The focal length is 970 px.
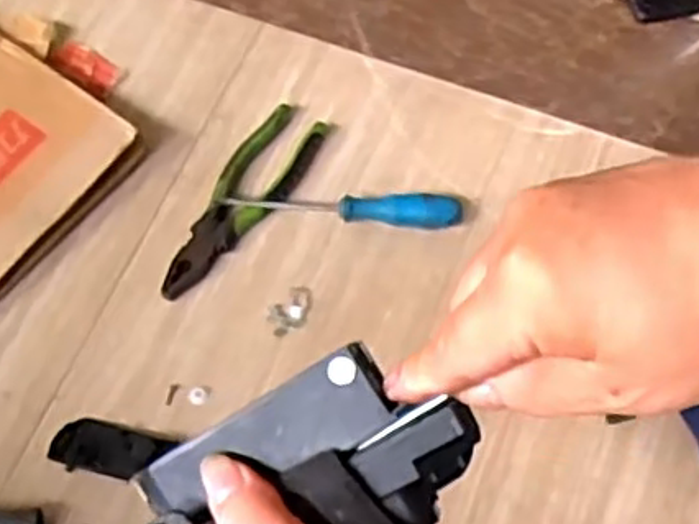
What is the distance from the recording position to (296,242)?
2.627 ft

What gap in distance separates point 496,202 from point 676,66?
0.22 metres

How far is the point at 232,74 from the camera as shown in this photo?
87.7cm

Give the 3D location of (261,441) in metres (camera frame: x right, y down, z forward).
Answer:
(-0.030, 0.062, 0.332)

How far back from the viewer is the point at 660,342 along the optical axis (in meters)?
0.26

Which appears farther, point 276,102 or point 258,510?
point 276,102

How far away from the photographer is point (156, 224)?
81.1 cm

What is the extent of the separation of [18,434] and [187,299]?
0.542 feet

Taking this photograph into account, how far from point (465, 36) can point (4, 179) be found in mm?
424

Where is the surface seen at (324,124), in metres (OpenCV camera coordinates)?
(-0.022, -0.117, 0.848)

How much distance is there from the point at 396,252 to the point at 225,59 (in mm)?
242

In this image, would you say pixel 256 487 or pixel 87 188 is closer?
pixel 256 487

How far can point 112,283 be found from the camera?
0.79m

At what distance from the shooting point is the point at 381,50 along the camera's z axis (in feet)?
2.97

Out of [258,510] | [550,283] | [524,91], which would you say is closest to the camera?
[550,283]

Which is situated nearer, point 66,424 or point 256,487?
point 256,487

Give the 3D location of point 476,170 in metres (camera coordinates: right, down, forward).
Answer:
(0.109, -0.078, 0.843)

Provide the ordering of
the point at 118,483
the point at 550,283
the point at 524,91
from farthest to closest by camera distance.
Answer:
the point at 524,91, the point at 118,483, the point at 550,283

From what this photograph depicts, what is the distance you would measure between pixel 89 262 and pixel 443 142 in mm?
318

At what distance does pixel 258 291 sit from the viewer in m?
0.79

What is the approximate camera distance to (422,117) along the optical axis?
86.5 cm

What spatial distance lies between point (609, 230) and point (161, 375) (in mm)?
545

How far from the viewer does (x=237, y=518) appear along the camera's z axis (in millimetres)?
312
